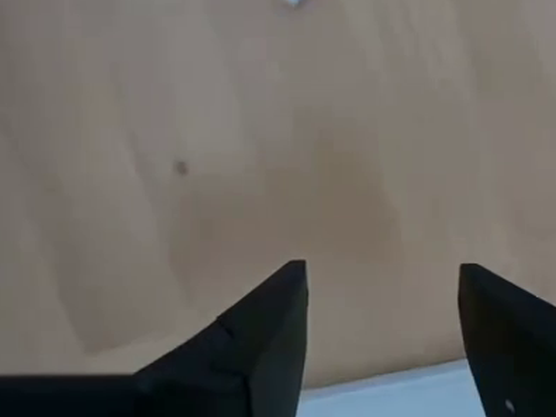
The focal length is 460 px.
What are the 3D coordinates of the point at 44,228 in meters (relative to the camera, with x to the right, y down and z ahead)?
(-0.087, 0.008, 0.184)

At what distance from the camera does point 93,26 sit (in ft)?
0.574

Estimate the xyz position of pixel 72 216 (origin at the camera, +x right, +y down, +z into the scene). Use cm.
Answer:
(-7.7, 0.3, 18.2)

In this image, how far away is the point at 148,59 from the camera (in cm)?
17.5

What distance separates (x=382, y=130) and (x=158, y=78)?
0.086 metres

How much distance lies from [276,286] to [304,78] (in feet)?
0.339

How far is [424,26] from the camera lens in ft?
0.543

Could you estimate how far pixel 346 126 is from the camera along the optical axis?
171 millimetres

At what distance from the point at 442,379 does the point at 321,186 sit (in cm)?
9.0

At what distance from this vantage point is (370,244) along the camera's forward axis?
0.175 meters

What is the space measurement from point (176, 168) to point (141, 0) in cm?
6.2

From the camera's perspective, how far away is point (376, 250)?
175mm

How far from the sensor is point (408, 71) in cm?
16.8

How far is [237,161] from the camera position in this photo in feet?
0.576

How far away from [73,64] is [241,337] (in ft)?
0.480

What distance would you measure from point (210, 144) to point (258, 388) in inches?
4.83

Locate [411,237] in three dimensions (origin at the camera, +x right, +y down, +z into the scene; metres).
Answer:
(0.052, 0.011, 0.173)

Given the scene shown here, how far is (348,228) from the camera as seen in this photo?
175 mm
